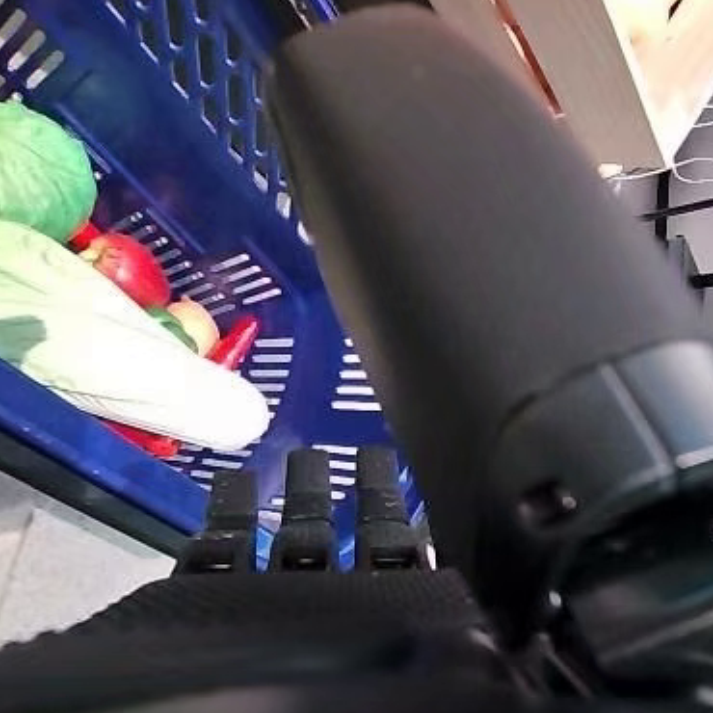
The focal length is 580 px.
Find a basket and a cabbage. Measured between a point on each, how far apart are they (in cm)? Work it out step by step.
Basket: at (135, 52), depth: about 38.3 cm
Cabbage: at (12, 168), depth: about 38.3 cm
Gap in the image plane: about 11.0 cm
Depth gap = 38.3 - 38.3 = 0.0 cm
Total distance = sqrt(gap in the image plane^2 + depth gap^2) = sqrt(11.0^2 + 0.0^2) = 11.0 cm
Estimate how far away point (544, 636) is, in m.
0.065
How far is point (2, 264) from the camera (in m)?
0.388
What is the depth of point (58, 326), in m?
0.386
